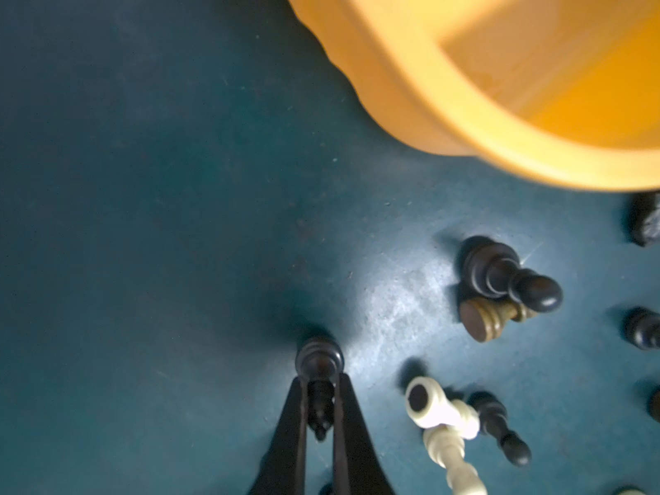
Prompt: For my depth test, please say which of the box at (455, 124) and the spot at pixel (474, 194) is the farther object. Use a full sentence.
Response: Of the box at (455, 124) and the spot at pixel (474, 194), the more remote from the camera is the spot at pixel (474, 194).

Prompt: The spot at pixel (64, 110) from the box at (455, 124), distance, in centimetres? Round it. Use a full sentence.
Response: A string stretched from the spot at pixel (64, 110) to the box at (455, 124) would measure 13 cm.

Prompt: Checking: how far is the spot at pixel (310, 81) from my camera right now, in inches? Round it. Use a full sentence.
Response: The camera sees the spot at pixel (310, 81) at a depth of 4 in.

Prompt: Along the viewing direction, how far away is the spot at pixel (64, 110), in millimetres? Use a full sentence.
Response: From the lens, the spot at pixel (64, 110) is about 94 mm away.

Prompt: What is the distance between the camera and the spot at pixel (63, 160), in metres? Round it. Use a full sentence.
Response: The distance between the lens and the spot at pixel (63, 160) is 0.10 m.

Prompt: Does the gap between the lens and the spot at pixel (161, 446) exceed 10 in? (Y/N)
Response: N.

